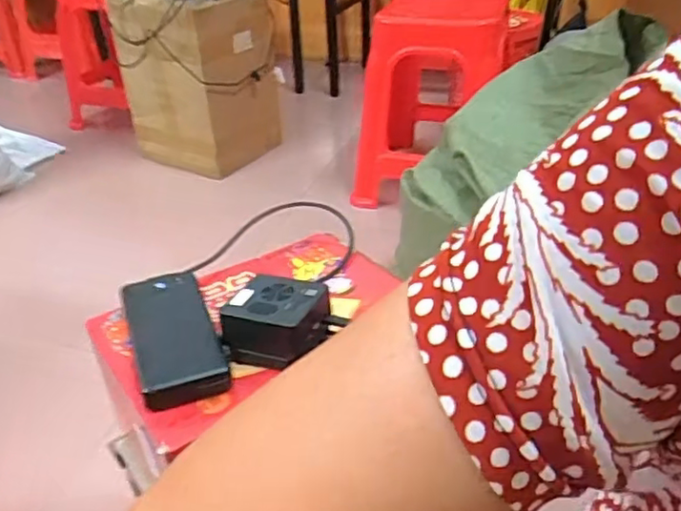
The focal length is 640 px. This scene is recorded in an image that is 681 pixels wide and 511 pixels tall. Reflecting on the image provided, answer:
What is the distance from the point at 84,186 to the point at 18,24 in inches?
36.41

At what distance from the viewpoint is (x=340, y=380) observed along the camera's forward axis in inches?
7.12

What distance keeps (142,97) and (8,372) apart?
2.759 ft

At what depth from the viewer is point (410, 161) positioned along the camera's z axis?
4.908 feet

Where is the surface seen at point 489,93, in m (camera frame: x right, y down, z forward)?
(0.253, -0.273, 1.077)

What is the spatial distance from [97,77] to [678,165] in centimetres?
220.3

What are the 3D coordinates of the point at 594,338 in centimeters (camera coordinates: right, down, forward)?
(6.1, 2.0, 15.2)

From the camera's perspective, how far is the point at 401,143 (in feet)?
5.996

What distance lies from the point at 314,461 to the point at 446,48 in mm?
1359

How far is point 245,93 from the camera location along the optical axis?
1.721 metres

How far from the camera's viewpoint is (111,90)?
210.0 centimetres

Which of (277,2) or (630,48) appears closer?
(630,48)

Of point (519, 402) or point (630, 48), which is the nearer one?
point (519, 402)

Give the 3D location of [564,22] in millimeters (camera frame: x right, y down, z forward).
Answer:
(652, -680, 1855)

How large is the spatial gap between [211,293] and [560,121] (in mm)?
616

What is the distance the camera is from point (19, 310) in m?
1.316

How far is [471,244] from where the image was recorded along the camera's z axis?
17.8 centimetres

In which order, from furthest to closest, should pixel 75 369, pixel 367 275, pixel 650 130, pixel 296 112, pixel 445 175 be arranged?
pixel 296 112
pixel 75 369
pixel 445 175
pixel 367 275
pixel 650 130

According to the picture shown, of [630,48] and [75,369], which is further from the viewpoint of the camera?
[75,369]

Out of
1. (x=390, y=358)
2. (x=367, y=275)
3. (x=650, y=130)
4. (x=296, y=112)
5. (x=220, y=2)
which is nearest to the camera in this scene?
(x=650, y=130)

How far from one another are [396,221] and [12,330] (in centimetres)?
86.0

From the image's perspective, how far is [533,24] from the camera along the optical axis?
1.761 metres

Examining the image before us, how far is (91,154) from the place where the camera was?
6.535ft
